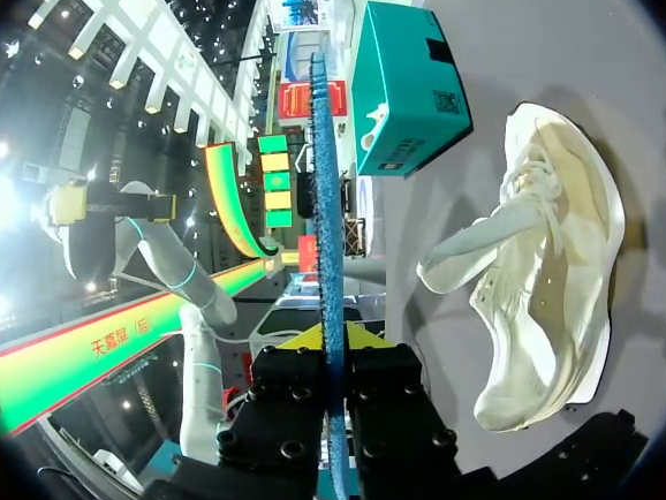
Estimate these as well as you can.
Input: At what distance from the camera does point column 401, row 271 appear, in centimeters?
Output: 74.2 centimeters.
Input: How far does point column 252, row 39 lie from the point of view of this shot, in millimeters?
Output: 6121 millimeters.
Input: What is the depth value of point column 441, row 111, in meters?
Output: 0.295 meters.
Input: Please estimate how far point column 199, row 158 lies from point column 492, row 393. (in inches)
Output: 314.1 inches.
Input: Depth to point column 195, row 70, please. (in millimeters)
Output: 4749 millimeters.
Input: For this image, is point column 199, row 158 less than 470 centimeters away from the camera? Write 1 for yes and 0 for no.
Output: 0
